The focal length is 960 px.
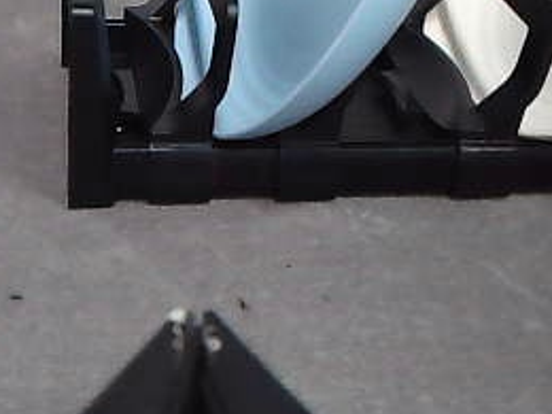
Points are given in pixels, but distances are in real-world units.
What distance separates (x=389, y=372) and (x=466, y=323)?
0.037 metres

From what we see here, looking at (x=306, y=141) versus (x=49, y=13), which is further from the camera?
(x=49, y=13)

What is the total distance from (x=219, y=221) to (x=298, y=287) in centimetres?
4.1

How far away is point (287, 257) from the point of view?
0.333 metres

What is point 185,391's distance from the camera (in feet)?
0.362

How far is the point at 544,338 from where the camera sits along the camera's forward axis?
1.042 ft

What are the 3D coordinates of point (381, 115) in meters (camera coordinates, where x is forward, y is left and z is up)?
(0.399, -0.043, 0.038)

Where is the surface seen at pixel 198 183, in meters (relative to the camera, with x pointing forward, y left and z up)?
(0.346, 0.028, 0.008)

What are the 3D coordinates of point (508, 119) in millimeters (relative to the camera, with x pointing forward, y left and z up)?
(369, -87, 33)

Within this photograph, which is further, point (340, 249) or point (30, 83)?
point (30, 83)

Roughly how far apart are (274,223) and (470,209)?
78 mm

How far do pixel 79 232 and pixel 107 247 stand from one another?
1.2cm

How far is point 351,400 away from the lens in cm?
28.5

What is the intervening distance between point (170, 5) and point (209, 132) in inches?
3.55

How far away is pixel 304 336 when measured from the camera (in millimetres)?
303

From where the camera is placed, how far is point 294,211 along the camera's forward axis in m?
0.355

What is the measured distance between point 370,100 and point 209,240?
11.2cm

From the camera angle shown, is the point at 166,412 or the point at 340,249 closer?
the point at 166,412

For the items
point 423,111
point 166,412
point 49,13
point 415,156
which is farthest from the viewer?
point 49,13

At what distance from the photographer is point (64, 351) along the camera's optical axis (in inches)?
11.14

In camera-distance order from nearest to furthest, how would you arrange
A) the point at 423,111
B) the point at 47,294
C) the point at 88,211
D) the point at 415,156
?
the point at 47,294 → the point at 88,211 → the point at 415,156 → the point at 423,111

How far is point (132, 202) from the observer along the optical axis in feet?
1.131

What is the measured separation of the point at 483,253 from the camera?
350 mm
